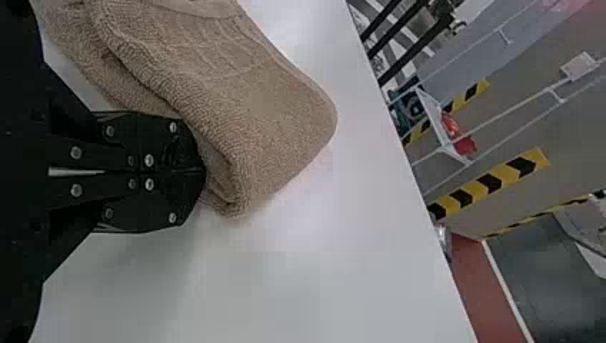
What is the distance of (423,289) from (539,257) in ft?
13.44

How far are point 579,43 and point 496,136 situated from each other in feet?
2.02

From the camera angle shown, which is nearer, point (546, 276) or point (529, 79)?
point (529, 79)

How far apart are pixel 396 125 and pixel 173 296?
257.5cm

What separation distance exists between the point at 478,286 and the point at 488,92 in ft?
4.52

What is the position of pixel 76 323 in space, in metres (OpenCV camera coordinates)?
(-0.101, 0.067, 0.135)

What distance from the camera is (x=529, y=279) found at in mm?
2912

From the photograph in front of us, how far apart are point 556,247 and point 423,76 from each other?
3418 millimetres

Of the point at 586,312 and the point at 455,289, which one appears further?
the point at 586,312

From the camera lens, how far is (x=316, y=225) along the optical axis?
262mm

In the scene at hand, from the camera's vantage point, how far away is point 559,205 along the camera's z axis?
6.983 feet

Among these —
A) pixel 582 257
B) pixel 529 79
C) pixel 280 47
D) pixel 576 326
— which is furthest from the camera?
pixel 582 257

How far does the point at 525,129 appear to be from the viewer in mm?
1747

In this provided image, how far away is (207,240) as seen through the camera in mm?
194

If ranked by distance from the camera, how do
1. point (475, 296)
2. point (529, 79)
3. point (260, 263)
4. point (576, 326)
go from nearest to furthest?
1. point (260, 263)
2. point (529, 79)
3. point (475, 296)
4. point (576, 326)

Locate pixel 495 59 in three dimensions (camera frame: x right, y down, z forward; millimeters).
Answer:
(1241, -734, 2036)

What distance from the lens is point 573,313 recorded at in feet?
10.27

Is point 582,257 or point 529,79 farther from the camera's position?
point 582,257

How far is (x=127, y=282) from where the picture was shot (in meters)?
0.15

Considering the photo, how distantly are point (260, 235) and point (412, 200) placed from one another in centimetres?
23.5

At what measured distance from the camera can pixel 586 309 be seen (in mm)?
3497

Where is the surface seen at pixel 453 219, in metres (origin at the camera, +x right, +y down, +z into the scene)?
(1.023, 0.345, 2.164)

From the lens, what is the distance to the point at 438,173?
208.7 cm
